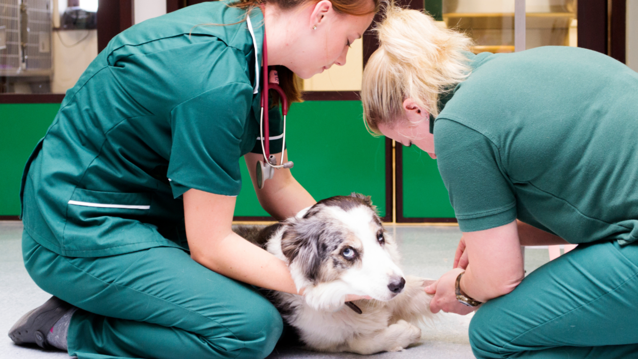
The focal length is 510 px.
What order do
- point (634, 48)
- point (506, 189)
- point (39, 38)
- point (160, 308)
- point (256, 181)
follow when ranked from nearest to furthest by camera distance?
point (506, 189), point (160, 308), point (256, 181), point (634, 48), point (39, 38)

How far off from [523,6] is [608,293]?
3.21 m

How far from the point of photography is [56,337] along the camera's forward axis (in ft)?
5.13

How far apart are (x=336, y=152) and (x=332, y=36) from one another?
2.54 metres

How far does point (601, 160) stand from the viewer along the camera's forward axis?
1109 millimetres

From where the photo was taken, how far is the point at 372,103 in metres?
1.35

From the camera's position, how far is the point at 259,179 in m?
1.65

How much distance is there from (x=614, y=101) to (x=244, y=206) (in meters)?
3.23

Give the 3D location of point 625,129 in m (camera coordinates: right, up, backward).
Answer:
(0.66, 0.11, -1.11)

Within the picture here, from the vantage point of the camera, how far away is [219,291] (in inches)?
56.6

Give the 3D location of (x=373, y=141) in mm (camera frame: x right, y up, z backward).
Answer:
(426, 297, -3984)

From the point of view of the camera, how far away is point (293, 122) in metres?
4.02

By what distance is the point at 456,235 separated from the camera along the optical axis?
3.55 meters

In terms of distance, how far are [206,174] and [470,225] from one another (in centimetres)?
67

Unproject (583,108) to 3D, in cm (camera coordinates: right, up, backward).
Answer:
(58, 16, -112)

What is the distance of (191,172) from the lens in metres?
1.34

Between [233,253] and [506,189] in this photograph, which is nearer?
[506,189]

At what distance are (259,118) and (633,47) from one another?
3121mm

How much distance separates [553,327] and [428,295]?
0.58 m

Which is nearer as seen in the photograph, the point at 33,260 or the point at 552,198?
the point at 552,198

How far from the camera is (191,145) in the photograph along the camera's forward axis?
1.33 meters

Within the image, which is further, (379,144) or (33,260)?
(379,144)

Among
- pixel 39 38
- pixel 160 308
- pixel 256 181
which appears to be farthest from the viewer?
pixel 39 38
